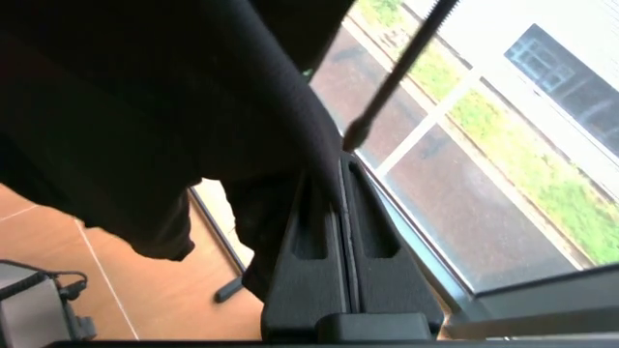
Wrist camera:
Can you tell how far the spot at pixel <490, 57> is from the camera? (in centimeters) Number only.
88.6

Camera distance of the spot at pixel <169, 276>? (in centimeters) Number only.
102.2

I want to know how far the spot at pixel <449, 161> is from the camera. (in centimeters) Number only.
116.9

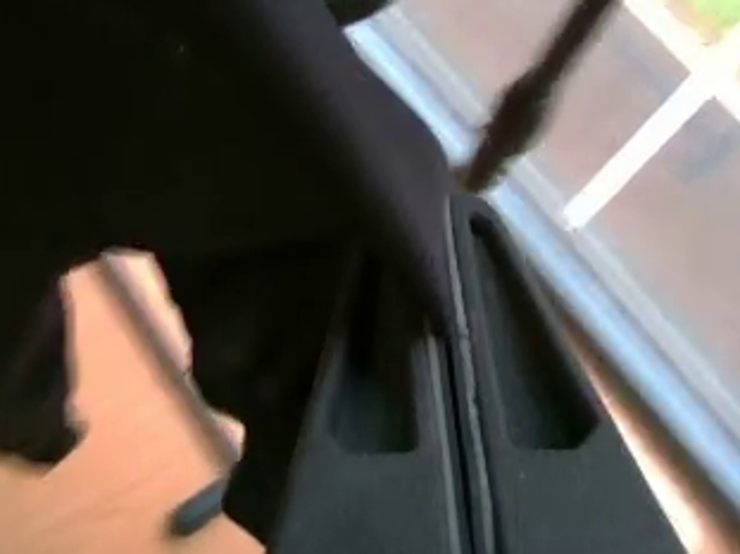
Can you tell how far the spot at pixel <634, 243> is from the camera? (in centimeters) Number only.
135.9

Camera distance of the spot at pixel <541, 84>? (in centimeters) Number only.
45.0

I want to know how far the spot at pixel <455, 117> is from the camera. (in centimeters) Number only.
144.9

